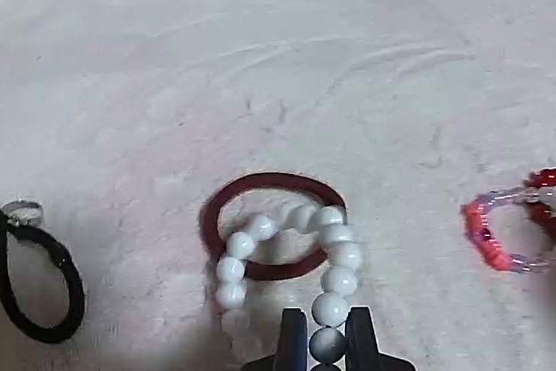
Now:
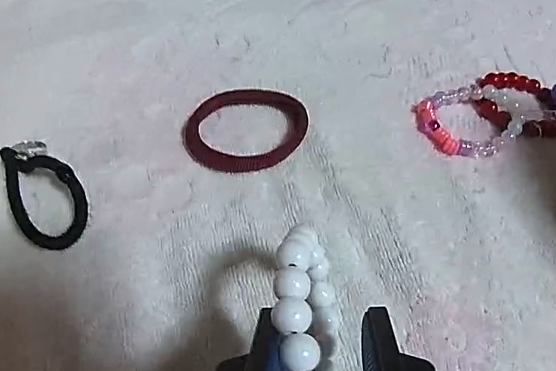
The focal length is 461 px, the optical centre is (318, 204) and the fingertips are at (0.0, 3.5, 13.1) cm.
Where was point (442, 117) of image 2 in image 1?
[494, 223]
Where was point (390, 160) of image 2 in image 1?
[435, 275]
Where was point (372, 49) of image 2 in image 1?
[421, 129]
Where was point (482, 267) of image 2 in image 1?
out of view
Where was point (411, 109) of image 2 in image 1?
[460, 211]
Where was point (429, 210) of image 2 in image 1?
[472, 340]
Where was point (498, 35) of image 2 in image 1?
[552, 118]
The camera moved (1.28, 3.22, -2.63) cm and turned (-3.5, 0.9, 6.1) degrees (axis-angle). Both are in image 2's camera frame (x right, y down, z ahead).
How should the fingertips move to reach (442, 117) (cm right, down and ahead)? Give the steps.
Match in image 1: (494, 223)
Lens distortion: small
Corrected for the turn = (494, 223) rotated by (3.5, -0.9, -6.1) degrees = (485, 177)
Shift in y = 177 - 117 = 60 px
Pixels from centre = 177 - 204 = -27 px
Depth = (focal length × move down - pixels from centre × move ahead) / shift = (461 × 3.22 - (-27) × (-2.63)) / 60 = (1484.42 - 71.01) / 60 = 1413.41 / 60 = 23.6 cm
Right of the camera ≈ 6.6 cm
Down from the camera ≈ -4.6 cm
From the fingertips = (right, down, depth) - fingertips = (6.6, -4.6, 23.6) - (0.0, 3.5, 13.1) = (6.6, -8.1, 10.5) cm
Would the fingertips close on that exact spot? no
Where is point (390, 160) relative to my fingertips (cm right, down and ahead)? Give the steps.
Match in image 1: (435, 275)
Lens distortion: small
Corrected for the turn = (435, 275) rotated by (3.5, -0.9, -6.1) degrees = (432, 234)
Shift in y = 234 - 160 = 74 px
Pixels from centre = 234 - 204 = 30 px
Depth = (focal length × move down - pixels from centre × move ahead) / shift = (461 × 3.22 - 30 × (-2.63)) / 74 = (1484.42 - (-78.9)) / 74 = 1563.32 / 74 = 21.1 cm
Right of the camera = (x - centre x) × depth / focal length = (390 - 318) × 21.1 / 461 = 3.3 cm
Down from the camera = (y - centre y) × depth / focal length = (160 - 204) × 21.1 / 461 = -2.0 cm
From the fingertips = (right, down, depth) - fingertips = (3.3, -2.0, 21.1) - (0.0, 3.5, 13.1) = (3.3, -5.5, 8.0) cm
Would the fingertips close on that exact spot? no
